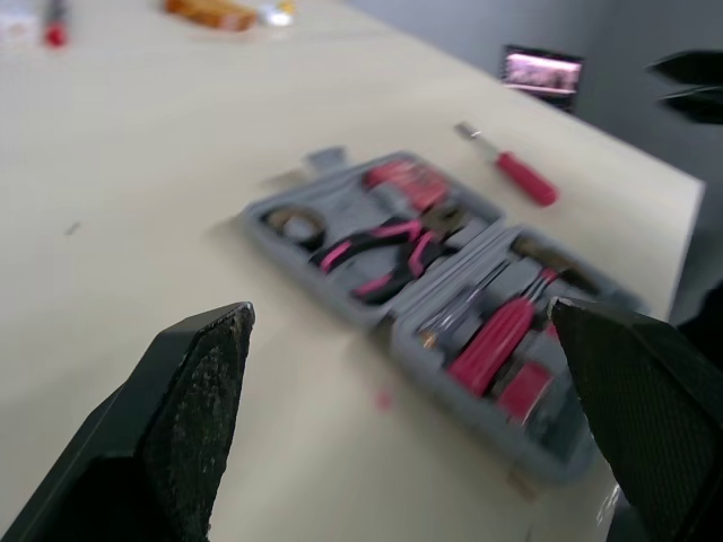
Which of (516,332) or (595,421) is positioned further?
(516,332)

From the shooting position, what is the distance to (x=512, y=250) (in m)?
0.35

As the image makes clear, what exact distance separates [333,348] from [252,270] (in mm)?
74

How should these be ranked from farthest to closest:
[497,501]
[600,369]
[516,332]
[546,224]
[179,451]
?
[546,224]
[516,332]
[497,501]
[600,369]
[179,451]

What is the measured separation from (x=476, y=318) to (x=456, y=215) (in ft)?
0.36

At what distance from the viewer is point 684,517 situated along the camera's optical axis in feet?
0.20

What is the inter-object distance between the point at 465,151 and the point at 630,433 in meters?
0.46

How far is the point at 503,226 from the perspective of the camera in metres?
0.36

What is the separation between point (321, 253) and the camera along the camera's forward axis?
281 mm

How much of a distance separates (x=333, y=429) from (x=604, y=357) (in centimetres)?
15.6

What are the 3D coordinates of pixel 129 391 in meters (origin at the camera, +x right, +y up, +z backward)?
(-0.033, -0.016, -0.061)

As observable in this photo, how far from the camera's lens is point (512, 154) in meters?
0.53

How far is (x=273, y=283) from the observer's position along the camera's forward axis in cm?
27.2

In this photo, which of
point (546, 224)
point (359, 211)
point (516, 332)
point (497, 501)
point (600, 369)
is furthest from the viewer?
point (546, 224)

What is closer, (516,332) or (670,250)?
(516,332)

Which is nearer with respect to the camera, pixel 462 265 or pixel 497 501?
pixel 497 501

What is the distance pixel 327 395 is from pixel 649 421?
17.3cm

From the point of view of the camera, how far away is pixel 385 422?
0.732 feet

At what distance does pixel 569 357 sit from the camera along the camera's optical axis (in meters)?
0.10

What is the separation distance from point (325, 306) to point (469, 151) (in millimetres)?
316

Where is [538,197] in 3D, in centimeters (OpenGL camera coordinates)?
(17.5, 7.7, -44.8)

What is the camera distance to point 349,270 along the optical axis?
0.917ft

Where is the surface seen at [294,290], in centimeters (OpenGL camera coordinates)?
(-4.3, -1.1, -27.2)
